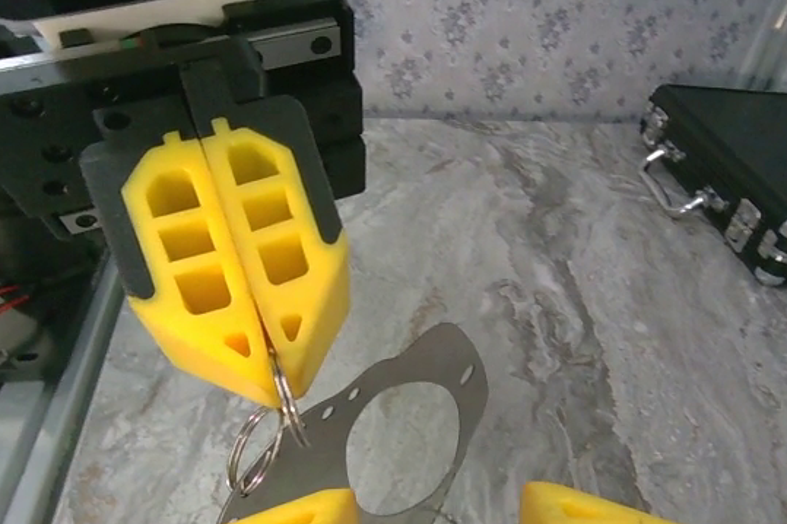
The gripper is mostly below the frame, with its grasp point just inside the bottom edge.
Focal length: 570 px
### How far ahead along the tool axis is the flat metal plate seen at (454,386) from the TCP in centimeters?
23.4 cm

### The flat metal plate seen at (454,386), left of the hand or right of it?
right

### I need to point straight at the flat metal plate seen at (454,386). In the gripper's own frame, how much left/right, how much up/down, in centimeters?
1.3 cm right / 13.2 cm down

